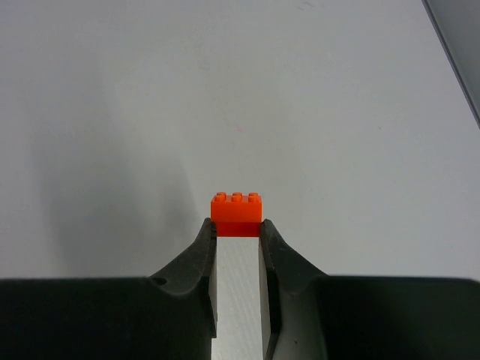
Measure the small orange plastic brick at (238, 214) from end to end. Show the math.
Physical size ≈ 2.4 cm
Edges: (211, 214), (261, 214)
Apparent size = 261 - 211 = 50 px
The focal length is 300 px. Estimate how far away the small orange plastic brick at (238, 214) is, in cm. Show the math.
Distance from the camera = focal length × physical size / apparent size = 300 × 2.4 / 50 = 14.4 cm
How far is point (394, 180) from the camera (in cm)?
34.8
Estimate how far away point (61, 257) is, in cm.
22.3
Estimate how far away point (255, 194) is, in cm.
14.7
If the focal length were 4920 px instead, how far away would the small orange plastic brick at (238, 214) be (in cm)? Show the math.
Distance from the camera = focal length × physical size / apparent size = 4920 × 2.4 / 50 = 236.2 cm
